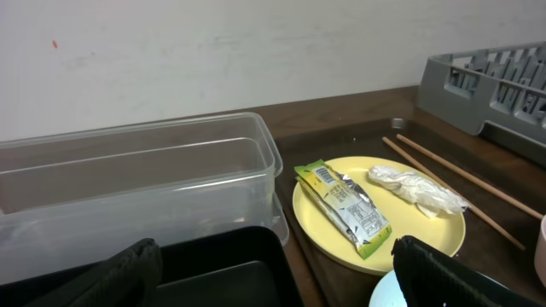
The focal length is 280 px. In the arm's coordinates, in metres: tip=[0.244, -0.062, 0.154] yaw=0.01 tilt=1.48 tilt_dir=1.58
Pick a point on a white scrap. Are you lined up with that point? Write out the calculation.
White scrap: pixel (417, 188)
Where the gripper would land if lowered vertically: below the picture
Error right in the picture ≈ 0.164 m
Error up in the picture ≈ 0.189 m
Picture right, in the arm's axes = (cos(yaw), sin(yaw)) = (cos(0.01), sin(0.01)) = (1.000, 0.010)
Picture up, in the arm's axes = (-sin(yaw), cos(yaw)) = (-0.010, 1.000)
Move = error right × picture right + error up × picture up = 0.164 × (1.000, 0.010) + 0.189 × (-0.010, 1.000) = (0.162, 0.191) m
Target = tip + move = (0.244, -0.062) + (0.162, 0.191) = (0.406, 0.129) m
Length of the move = √(0.162² + 0.191²) = 0.250 m
Lined up (within 0.02 m)? 0.250 ≥ 0.02, so no
